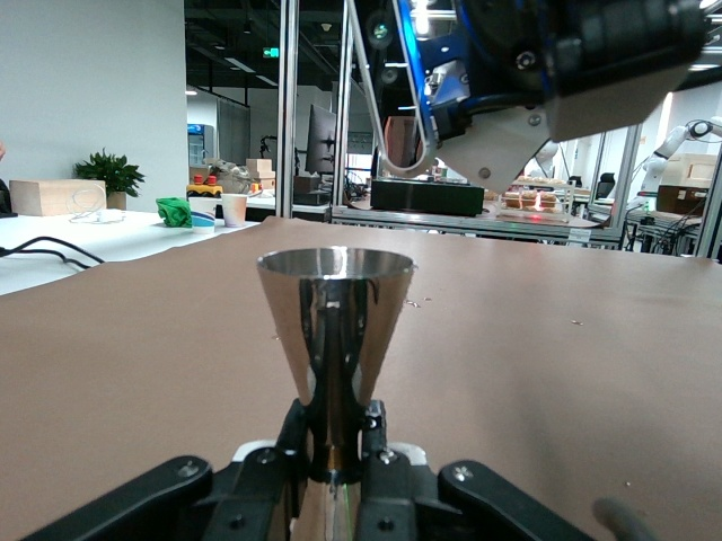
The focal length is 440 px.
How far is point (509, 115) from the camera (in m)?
0.22
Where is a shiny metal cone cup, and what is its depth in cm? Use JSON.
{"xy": [336, 298], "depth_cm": 10.9}
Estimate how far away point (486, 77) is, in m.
0.20
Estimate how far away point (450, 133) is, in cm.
22.8
